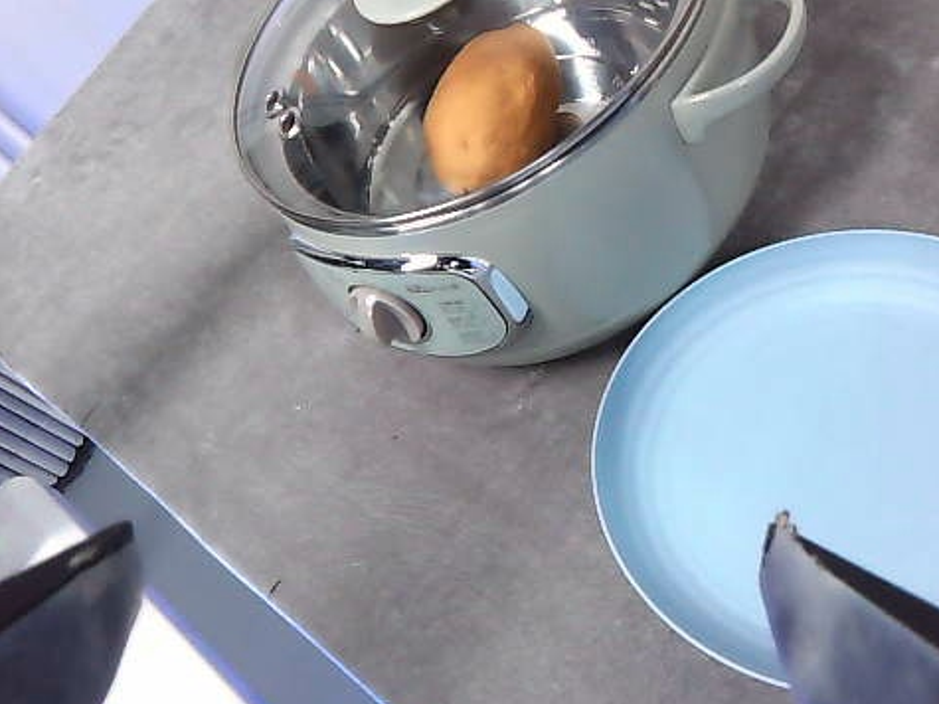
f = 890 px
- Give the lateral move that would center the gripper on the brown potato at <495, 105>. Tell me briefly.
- Maybe 0.8 inches right.
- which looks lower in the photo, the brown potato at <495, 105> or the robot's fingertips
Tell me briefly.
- The robot's fingertips are lower in the photo.
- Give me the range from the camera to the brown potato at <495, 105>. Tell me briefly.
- The depth is 16.7 inches.
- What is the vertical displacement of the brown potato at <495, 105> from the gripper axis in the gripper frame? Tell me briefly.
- 1.5 inches up in the wrist view.
